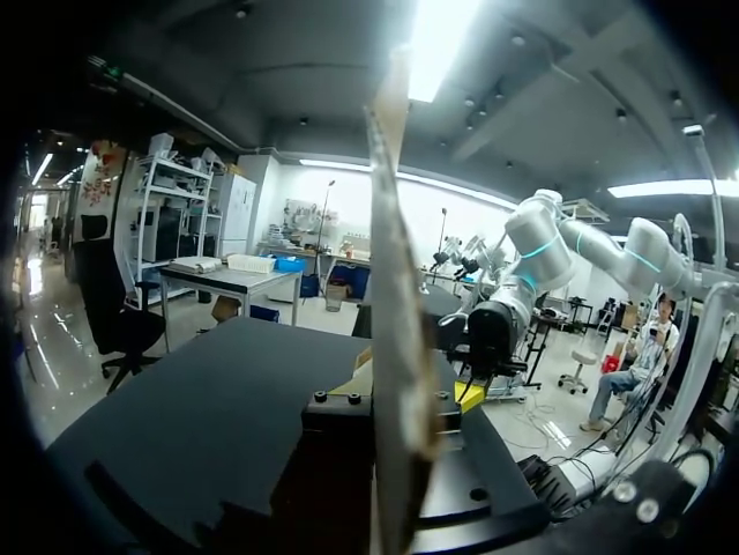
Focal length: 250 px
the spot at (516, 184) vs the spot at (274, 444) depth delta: 390 centimetres
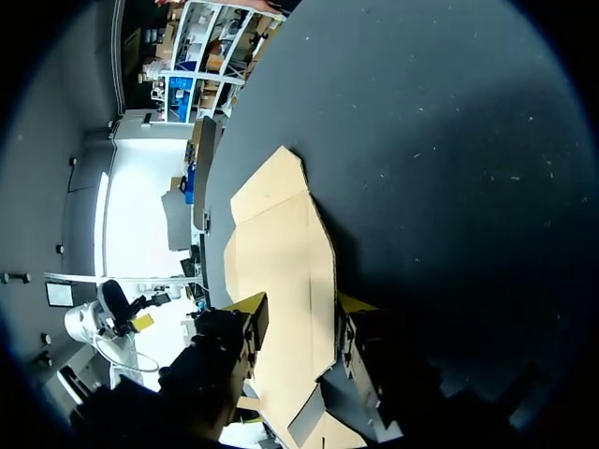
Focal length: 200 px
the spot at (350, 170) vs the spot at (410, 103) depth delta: 3 centimetres
